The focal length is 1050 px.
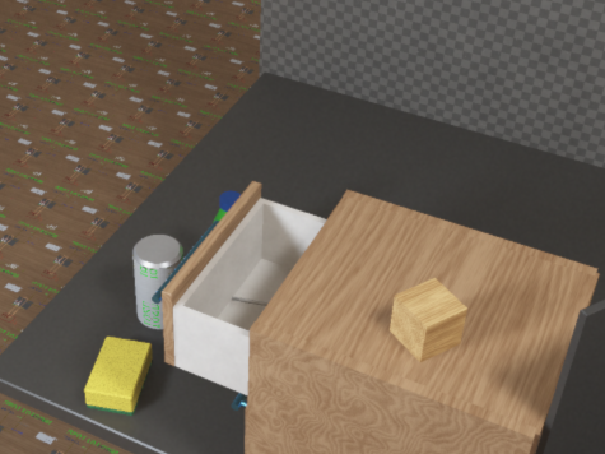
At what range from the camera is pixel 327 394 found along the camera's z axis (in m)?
1.075

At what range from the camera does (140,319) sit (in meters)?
1.432

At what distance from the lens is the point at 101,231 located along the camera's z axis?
2.486m

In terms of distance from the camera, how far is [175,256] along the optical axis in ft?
4.480

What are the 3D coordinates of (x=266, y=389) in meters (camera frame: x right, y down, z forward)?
(-0.038, 0.171, 1.114)

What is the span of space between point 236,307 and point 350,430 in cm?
24.4

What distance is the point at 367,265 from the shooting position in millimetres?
1151

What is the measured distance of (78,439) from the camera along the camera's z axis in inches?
79.57

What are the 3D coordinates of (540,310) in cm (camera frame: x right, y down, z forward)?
(24.5, 8.6, 111.3)

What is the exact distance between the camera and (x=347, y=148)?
1.770m

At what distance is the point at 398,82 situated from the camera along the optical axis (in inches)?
72.10

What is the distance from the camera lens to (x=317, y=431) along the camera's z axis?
1119mm

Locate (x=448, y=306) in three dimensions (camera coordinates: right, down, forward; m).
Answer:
(0.141, 0.077, 1.038)

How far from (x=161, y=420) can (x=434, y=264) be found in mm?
410
